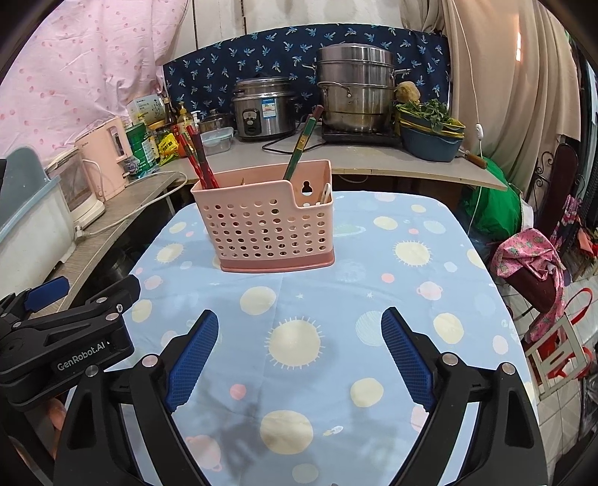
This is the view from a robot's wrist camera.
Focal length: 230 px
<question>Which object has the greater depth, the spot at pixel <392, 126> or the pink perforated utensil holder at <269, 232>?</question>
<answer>The more distant is the spot at pixel <392, 126>.</answer>
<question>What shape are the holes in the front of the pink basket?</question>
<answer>Small and round</answer>
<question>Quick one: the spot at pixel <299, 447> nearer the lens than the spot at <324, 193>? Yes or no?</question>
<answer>Yes.</answer>
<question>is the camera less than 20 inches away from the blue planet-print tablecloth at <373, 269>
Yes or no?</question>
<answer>Yes.</answer>
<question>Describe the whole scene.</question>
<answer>A table covered in a light blue cloth with pale suns and planets stands in a home kitchen area, with a pink basket of chopsticks near its far edge. Behind it, a counter holds a rice cooker, a tall steel steamer and a blue basin of greens, with curtains and a dark blue patterned sheet at the back. Black gripper arms with blue ribbed pads reach in from the bottom, and another gripper arm is at the left.</answer>
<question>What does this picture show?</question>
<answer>A gripper's two blue-padded jaws reach over a table with a light blue patterned cloth and a pink basket holding chopsticks, with cooking pots on a counter behind.</answer>
